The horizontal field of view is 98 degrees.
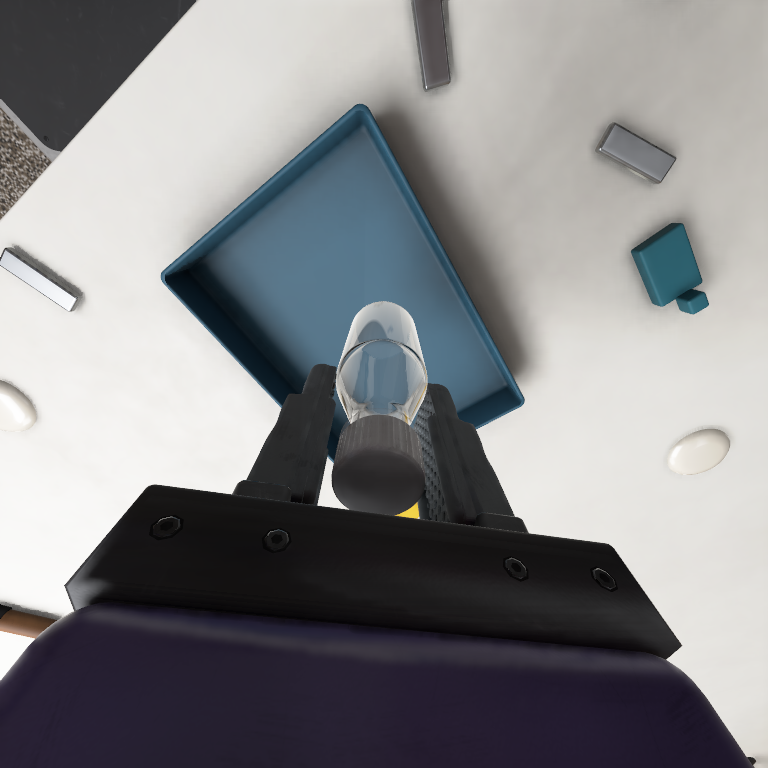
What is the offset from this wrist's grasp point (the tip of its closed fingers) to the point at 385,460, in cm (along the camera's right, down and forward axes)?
(0.4, 1.2, -6.7)

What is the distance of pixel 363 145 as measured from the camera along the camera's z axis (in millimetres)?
205

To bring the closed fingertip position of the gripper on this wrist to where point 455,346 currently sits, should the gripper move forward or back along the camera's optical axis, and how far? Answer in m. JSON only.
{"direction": "forward", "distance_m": 0.113}

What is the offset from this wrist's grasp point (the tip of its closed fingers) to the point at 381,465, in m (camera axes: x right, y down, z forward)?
(0.003, 0.014, -0.067)

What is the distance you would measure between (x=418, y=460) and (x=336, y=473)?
0.073ft

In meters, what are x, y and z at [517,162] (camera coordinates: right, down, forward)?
(0.085, -0.142, 0.212)

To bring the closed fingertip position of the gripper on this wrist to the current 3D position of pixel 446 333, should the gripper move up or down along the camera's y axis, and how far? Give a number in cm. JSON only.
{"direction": "up", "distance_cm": 4.7}

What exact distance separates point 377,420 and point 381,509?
0.025 metres

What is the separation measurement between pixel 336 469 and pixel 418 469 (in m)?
0.022

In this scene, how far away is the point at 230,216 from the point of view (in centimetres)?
19.4

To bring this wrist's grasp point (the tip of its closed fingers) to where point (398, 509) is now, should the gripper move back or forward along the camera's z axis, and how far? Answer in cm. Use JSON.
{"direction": "back", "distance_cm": 5.9}

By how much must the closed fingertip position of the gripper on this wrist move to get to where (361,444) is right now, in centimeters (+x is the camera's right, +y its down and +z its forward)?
(-0.2, 0.8, -6.7)

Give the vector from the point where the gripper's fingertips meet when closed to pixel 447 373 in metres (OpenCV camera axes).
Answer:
(0.056, -0.017, 0.124)

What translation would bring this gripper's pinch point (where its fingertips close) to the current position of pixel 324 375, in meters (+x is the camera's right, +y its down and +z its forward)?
(-0.020, -0.011, -0.020)

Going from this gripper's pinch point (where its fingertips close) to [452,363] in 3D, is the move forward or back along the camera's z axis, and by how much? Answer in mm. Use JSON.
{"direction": "forward", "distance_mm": 120}

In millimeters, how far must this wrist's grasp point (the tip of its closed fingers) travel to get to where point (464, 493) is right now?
71

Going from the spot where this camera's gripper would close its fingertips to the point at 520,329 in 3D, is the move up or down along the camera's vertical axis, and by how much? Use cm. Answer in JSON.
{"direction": "up", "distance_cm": 5.1}

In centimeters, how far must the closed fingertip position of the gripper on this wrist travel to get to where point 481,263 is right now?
14.9

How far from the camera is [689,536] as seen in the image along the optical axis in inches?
14.93

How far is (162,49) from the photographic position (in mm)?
186
